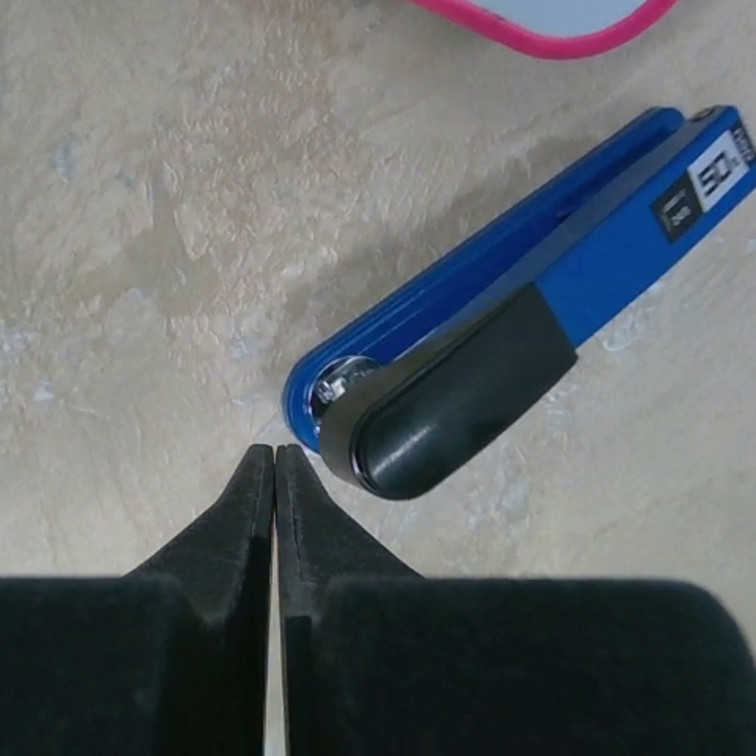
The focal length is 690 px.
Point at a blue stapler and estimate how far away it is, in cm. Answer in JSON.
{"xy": [419, 381], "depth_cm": 16.2}
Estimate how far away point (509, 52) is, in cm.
20.5
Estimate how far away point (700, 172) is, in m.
0.180
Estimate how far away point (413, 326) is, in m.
0.209
